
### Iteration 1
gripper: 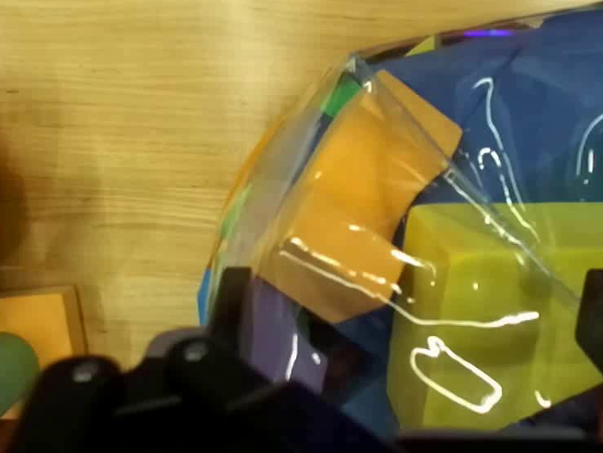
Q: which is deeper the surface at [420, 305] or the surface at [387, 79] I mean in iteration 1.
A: For the surface at [420, 305] versus the surface at [387, 79], the deeper object is the surface at [387, 79].

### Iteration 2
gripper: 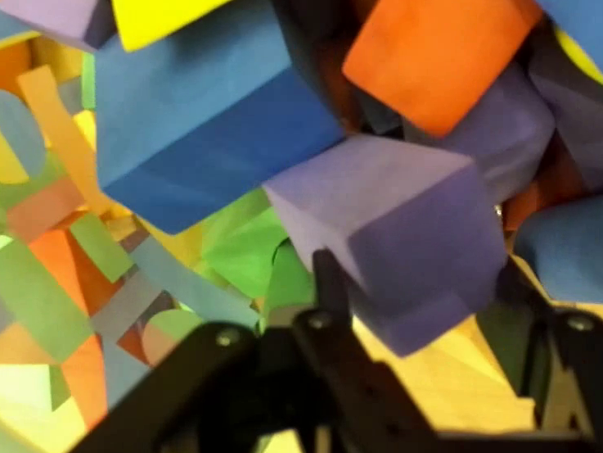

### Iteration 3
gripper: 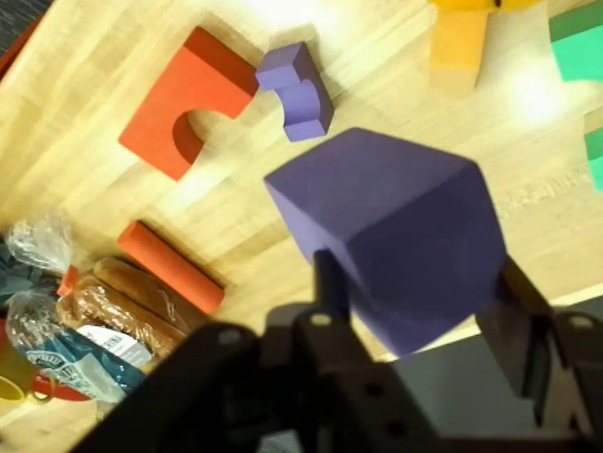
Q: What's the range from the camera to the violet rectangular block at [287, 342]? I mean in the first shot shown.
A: The camera sees the violet rectangular block at [287, 342] at a depth of 7.6 in.
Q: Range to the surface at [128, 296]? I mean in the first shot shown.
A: As far as I can tell, the surface at [128, 296] is 13.5 in from the camera.
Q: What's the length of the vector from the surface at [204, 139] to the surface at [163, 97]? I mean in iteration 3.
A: Going straight from the surface at [204, 139] to the surface at [163, 97] covers 3.2 in.
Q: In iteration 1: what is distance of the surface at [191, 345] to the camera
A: The estimated depth of the surface at [191, 345] from the camera is 4.5 in.
